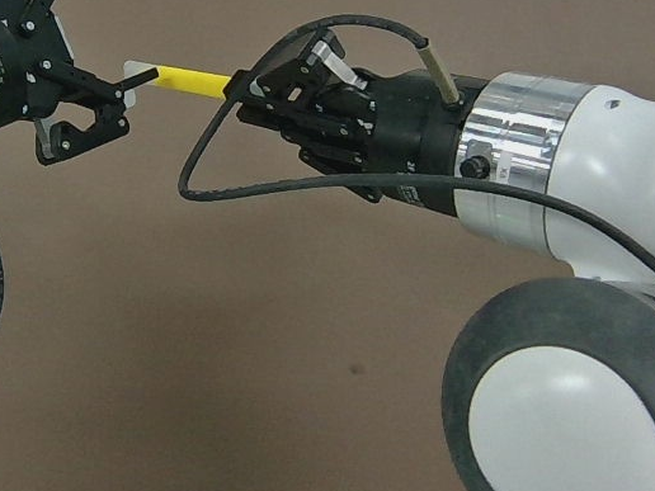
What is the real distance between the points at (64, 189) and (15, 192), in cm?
4.8
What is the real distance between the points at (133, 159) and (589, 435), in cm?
62.2
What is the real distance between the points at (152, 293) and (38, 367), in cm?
13.1
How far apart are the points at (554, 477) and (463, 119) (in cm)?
18.2
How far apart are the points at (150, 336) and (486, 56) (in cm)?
44.5
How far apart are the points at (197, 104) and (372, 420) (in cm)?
35.5
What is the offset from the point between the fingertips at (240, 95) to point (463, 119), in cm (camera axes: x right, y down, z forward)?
10.5, 1.7, -15.2
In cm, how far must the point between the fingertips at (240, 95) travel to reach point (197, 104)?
30.5
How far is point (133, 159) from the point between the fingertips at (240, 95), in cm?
31.2
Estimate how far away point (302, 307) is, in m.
0.857
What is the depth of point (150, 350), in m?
0.850
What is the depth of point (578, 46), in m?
0.897
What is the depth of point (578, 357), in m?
0.300
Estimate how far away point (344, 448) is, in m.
0.840
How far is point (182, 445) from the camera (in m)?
0.836
